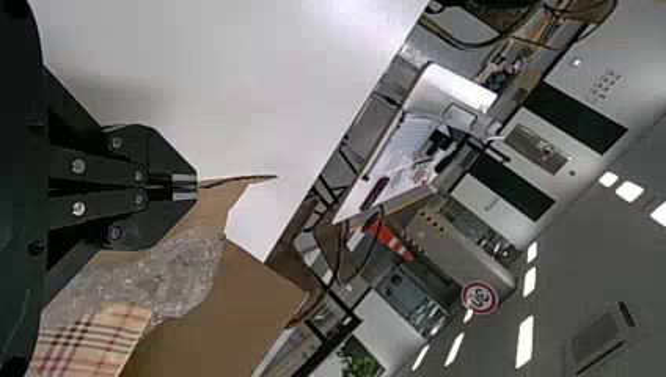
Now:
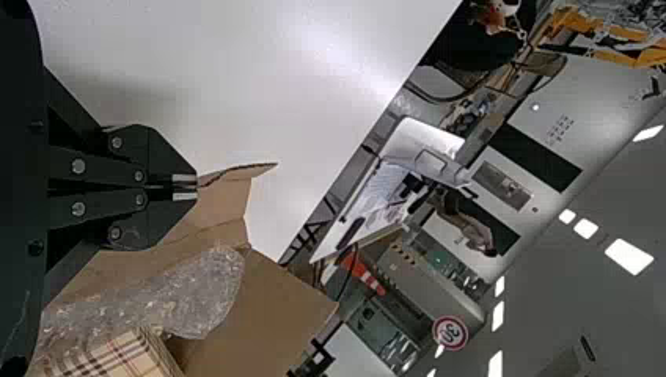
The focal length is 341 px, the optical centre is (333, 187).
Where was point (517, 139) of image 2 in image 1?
[555, 98]
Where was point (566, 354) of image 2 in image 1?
[602, 319]
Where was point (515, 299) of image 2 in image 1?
[548, 265]
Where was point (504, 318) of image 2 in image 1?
[536, 283]
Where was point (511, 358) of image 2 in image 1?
[543, 323]
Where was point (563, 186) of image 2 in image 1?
[605, 147]
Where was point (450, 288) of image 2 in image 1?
[479, 254]
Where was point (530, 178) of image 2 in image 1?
[568, 140]
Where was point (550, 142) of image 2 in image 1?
[592, 100]
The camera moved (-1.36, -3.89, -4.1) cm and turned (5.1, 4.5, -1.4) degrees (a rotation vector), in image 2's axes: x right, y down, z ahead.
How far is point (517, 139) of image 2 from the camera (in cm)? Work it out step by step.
In image 1: (555, 98)
Lens distortion: small
Without the rotation = (555, 98) rotated by (-5.1, -4.5, 1.4) degrees = (517, 138)
Parallax in y = 138 - 139 = -1 px, too small to triangulate
Estimated depth ≈ 863.7 cm
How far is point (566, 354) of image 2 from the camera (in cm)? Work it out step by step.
In image 1: (602, 319)
Lens distortion: small
Without the rotation = (602, 319) rotated by (-5.1, -4.5, 1.4) degrees = (567, 353)
Parallax in x = 567 - 566 = 1 px, too small to triangulate
Estimated depth ≈ 354.9 cm
